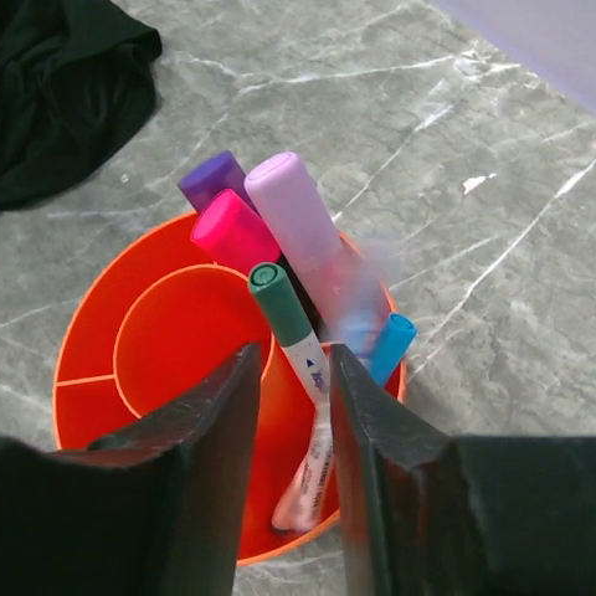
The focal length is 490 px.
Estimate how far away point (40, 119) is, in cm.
39.0
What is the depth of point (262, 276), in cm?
15.0
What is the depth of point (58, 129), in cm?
37.2
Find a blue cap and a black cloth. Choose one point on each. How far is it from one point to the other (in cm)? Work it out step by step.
Blue cap: pixel (395, 338), depth: about 17.6 cm
Black cloth: pixel (25, 92), depth: about 38.3 cm
Difference in the image plane: about 31.1 cm
Depth difference = 38.3 - 17.6 = 20.7 cm
Distance = sqrt(difference in the image plane^2 + depth difference^2) = sqrt(31.1^2 + 20.7^2) = 37.4 cm
